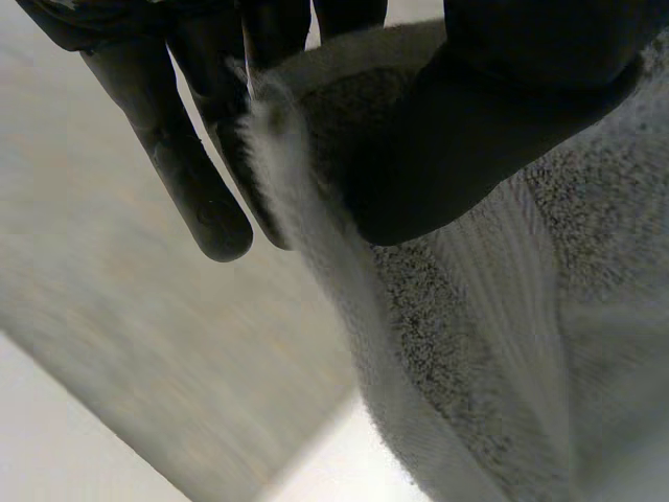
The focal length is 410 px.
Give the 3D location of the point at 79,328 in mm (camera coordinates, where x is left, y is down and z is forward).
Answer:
(383, 112, 611)

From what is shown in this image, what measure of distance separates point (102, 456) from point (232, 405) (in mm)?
185

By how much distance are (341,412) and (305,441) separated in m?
0.074

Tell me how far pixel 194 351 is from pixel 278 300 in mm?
152

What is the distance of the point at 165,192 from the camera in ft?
2.101

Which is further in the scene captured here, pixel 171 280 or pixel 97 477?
pixel 171 280

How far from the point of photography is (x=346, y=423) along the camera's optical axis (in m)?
0.636

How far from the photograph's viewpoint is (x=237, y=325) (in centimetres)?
65.7

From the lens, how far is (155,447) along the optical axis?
0.625 meters

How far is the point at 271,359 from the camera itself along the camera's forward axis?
665 millimetres

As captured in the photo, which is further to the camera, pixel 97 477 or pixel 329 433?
pixel 329 433

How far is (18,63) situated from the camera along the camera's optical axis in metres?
0.604

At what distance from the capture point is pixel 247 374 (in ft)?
2.154

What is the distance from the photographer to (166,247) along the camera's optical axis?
2.095 feet

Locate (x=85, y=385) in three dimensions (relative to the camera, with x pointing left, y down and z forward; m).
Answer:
(0.375, 0.196, 0.609)

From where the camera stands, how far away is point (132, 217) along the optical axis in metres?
0.630

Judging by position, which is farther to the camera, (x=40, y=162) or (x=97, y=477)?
(x=40, y=162)

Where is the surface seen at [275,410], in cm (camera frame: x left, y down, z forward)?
(9.7, 25.3, 66.4)

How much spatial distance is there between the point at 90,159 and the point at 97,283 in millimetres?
190

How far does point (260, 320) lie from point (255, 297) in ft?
0.125

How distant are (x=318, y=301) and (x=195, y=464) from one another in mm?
317
